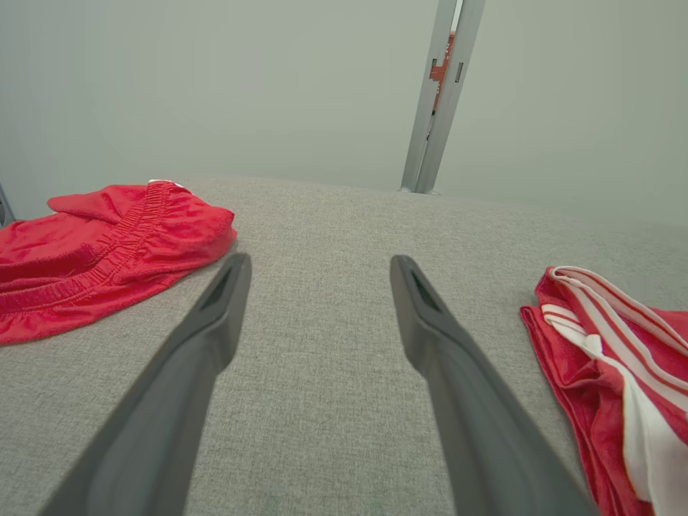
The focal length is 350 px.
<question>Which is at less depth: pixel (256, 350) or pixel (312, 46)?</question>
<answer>Pixel (256, 350).</answer>
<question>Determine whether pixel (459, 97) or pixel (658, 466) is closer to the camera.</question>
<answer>Pixel (658, 466).</answer>
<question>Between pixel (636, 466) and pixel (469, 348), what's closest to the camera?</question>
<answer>Pixel (469, 348).</answer>
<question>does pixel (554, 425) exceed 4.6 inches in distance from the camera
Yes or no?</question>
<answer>Yes.</answer>
